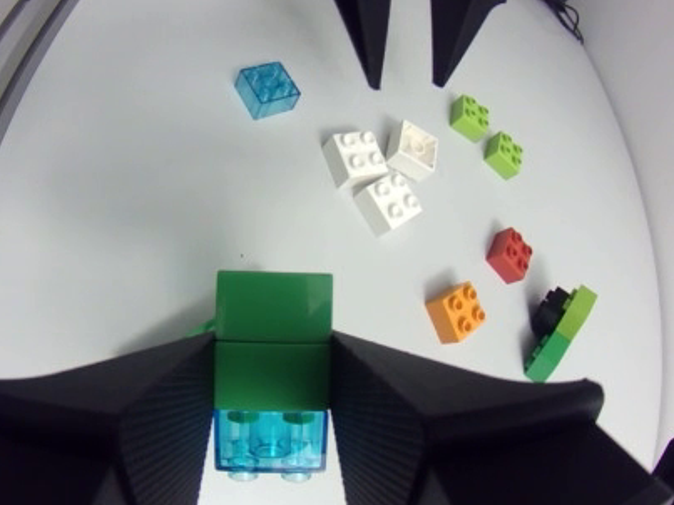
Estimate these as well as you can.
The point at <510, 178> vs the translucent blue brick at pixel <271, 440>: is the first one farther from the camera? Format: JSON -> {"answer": true}
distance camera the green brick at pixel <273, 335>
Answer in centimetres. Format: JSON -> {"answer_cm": 10}
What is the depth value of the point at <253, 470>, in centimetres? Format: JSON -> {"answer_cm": 9}
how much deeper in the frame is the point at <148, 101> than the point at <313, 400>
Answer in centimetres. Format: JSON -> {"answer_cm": 11}
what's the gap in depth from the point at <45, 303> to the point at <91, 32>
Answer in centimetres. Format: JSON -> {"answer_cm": 5}
